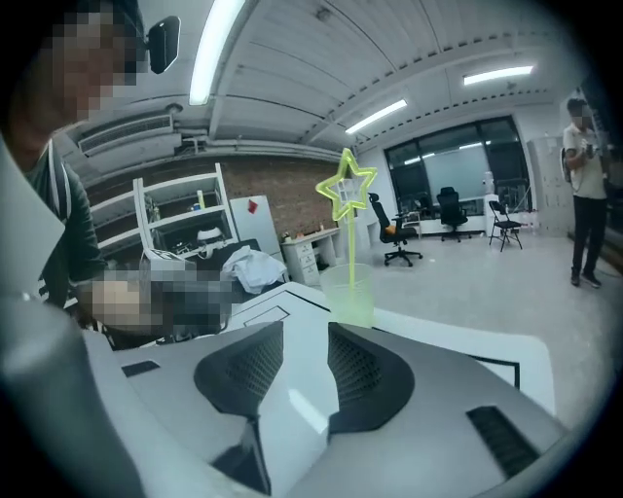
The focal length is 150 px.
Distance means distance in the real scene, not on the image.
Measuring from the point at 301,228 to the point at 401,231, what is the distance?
1980mm

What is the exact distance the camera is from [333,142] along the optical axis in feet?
11.071

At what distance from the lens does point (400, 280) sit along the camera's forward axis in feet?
5.878

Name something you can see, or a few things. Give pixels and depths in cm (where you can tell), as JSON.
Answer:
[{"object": "person", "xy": [587, 204]}, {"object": "cup", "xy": [348, 291], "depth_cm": 18.5}]

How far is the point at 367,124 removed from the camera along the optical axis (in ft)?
8.967

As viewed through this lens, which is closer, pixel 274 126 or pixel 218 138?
pixel 218 138

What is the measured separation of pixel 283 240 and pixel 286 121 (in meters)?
2.324

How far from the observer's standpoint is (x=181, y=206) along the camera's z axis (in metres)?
1.800

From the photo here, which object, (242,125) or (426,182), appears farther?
(426,182)

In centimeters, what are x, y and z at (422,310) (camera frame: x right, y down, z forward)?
(110.9, 59.4, 116.2)

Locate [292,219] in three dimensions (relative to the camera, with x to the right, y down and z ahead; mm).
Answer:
(-343, -644, 3069)

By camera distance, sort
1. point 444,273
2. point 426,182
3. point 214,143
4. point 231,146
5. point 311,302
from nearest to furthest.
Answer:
point 311,302 < point 444,273 < point 214,143 < point 231,146 < point 426,182

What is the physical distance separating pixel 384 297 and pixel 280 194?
2.609m

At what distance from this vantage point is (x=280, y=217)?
9.508 ft

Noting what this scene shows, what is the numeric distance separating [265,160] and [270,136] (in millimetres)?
531

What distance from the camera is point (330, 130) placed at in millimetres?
2799

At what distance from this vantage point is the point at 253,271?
1426 mm

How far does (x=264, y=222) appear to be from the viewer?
2.039 metres
